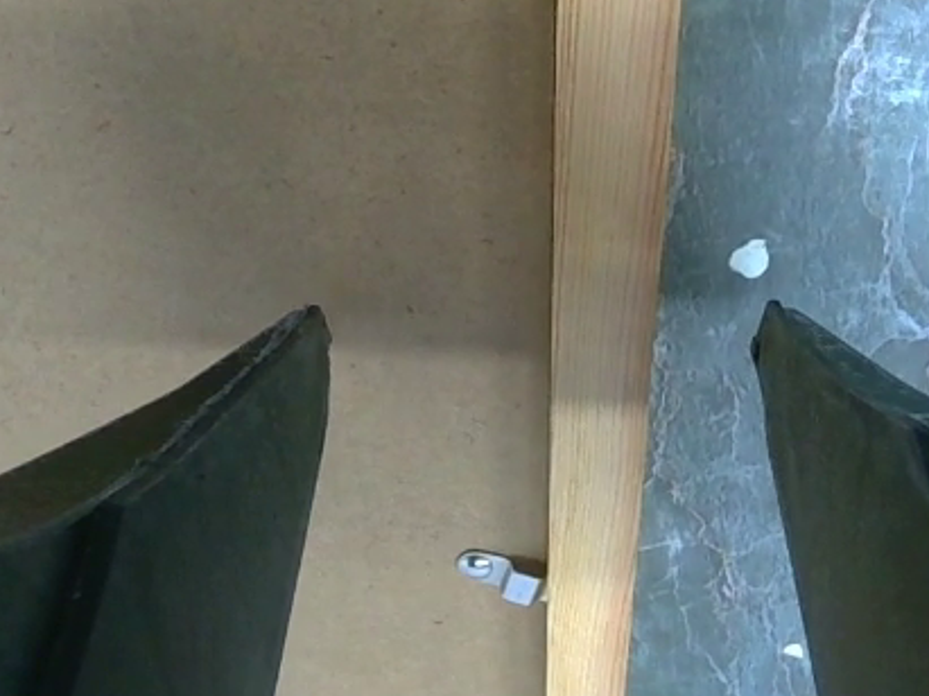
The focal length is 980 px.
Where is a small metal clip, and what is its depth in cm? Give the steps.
Position in the image: (484, 568)
Opposite edges: (458, 564), (545, 590)
Size in pixels = sqrt((545 - 458)^2 + (590 - 564)^2) = 91 px
True size ≈ 1.8 cm
Distance from the camera = focal length * true size / size in pixels = 980 * 1.8 / 91 = 19.4 cm
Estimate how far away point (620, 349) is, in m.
0.164
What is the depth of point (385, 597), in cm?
20.0
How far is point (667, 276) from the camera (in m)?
0.160
